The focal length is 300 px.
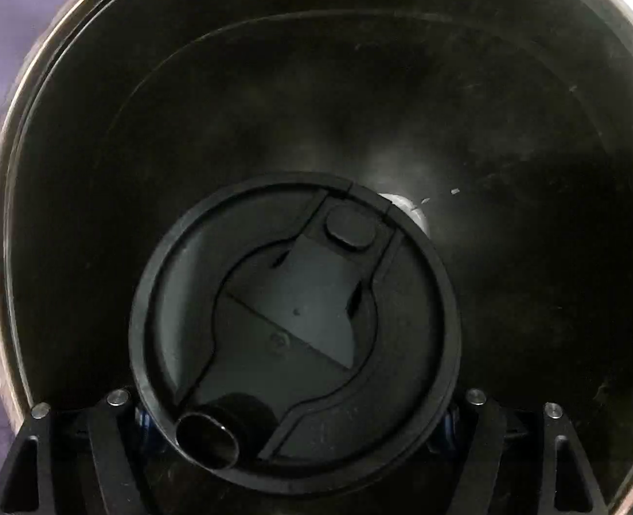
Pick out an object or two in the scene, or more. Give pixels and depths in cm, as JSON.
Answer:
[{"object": "dark bin", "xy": [540, 187], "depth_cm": 9.4}, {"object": "black-lidded cup", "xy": [296, 328], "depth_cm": 6.5}]

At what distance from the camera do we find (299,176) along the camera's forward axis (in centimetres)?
8.5

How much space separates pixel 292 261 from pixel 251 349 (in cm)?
2.3

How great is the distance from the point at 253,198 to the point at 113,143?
0.058m

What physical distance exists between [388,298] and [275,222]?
0.119ft

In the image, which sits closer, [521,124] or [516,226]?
[521,124]

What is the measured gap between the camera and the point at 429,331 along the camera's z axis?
70mm

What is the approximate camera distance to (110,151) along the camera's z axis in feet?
0.273

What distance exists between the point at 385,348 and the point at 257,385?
0.101 ft

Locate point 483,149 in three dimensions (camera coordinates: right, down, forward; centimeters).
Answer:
(7.3, -4.7, 11.0)

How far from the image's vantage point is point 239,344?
0.216 feet

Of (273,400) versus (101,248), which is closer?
(273,400)

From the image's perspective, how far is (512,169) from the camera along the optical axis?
10.4 cm

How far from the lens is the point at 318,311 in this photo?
68 millimetres

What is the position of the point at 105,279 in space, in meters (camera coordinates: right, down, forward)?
(-0.080, 0.008, 0.094)

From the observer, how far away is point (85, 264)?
0.083 m

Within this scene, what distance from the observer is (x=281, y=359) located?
2.53 inches
